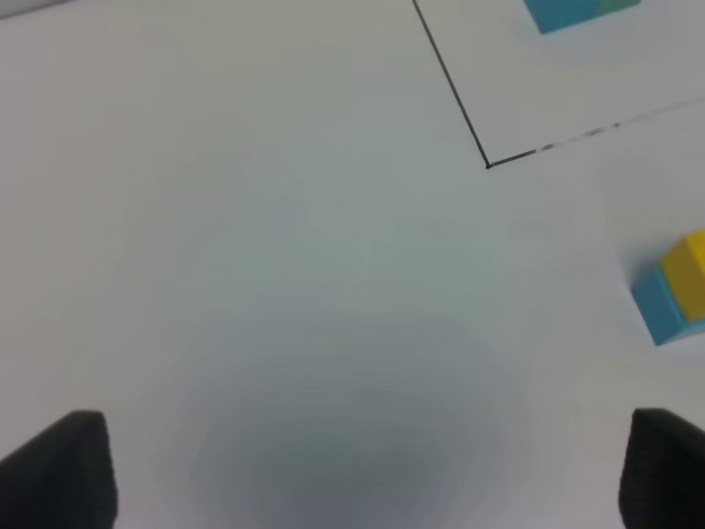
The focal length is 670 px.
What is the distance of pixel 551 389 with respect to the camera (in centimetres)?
41.1

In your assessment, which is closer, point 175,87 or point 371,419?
point 371,419

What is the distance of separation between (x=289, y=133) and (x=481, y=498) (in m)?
0.27

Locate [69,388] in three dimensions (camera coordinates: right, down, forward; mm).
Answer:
(-182, 76, 426)

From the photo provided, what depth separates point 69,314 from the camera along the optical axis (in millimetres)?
442

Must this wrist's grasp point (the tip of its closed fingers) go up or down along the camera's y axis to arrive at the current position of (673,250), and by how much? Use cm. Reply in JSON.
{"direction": "up", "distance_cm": 4.0}

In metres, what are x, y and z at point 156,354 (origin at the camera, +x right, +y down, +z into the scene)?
(-0.129, 0.055, 0.430)

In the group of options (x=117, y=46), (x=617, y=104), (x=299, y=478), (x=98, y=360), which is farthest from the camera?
(x=117, y=46)

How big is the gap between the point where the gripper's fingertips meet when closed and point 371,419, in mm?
293

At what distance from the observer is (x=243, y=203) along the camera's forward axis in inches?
18.22

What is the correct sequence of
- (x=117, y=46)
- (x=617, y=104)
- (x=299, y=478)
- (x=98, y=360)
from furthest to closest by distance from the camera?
(x=117, y=46), (x=617, y=104), (x=98, y=360), (x=299, y=478)

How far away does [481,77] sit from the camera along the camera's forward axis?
1.590ft

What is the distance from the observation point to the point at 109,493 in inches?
4.77

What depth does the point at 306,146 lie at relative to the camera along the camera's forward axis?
47.4cm

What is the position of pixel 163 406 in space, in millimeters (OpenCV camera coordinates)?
(-122, 86, 419)

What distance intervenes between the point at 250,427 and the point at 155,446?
0.06m

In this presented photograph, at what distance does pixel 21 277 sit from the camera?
1.485 feet

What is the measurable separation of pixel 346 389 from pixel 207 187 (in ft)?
0.56

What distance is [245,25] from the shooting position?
51.2cm

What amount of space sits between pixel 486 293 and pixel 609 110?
161 mm

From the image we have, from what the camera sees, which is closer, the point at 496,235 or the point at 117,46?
the point at 496,235

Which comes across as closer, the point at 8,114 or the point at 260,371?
the point at 260,371

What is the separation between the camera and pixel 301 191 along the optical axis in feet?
1.52

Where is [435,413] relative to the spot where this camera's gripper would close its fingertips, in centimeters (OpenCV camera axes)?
(4.4, 5.9, 28.6)

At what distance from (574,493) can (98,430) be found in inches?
13.37

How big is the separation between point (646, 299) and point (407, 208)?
0.528 feet

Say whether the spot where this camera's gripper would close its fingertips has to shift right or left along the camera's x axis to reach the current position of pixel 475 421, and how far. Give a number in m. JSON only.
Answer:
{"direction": "right", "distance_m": 0.068}
